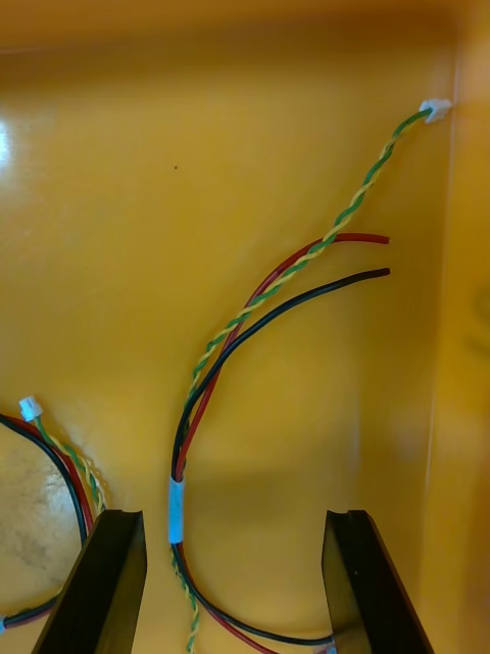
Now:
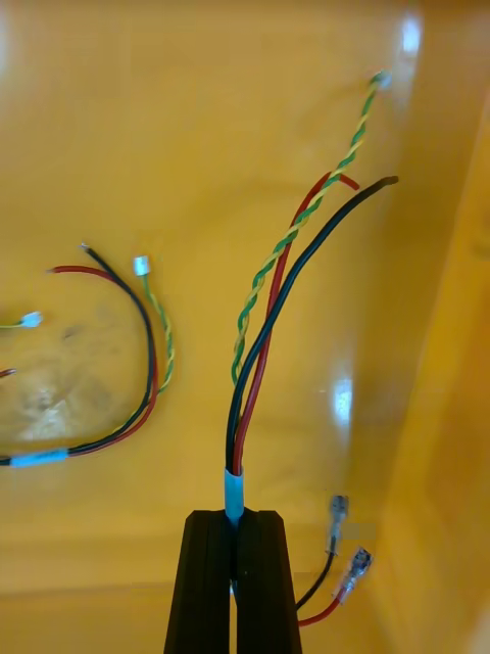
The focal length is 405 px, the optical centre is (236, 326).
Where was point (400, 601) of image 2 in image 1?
out of view
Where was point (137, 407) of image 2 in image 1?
[78, 560]
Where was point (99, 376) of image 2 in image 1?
[27, 531]
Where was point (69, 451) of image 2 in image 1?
[6, 619]
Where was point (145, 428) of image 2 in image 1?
hidden
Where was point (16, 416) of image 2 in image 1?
out of view
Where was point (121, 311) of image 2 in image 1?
[37, 457]
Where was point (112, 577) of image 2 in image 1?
out of view
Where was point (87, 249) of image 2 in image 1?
out of view
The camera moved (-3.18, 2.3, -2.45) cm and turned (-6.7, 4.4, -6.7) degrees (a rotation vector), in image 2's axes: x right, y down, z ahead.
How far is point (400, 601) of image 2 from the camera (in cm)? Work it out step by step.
Same point in image 1: out of view, so can't triangulate
Estimated depth ≈ 18.9 cm
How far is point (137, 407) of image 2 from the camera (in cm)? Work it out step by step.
Same point in image 1: (78, 560)
Lens distortion: small
Corrected for the turn = (78, 560) rotated by (6.7, -4.4, 6.7) degrees = (28, 487)
Disparity in x = 28 − 137 = -109 px
Pixels from centre = 28 − 236 = -208 px
Depth = (focal length × move right − pixels from centre × move ahead) ÷ disparity = (405 × (-3.18) − (-208) × (-2.45)) ÷ (-109) = (-1287.9 − 509.6) ÷ (-109) = -1797.5 ÷ (-109) = 16.5 cm
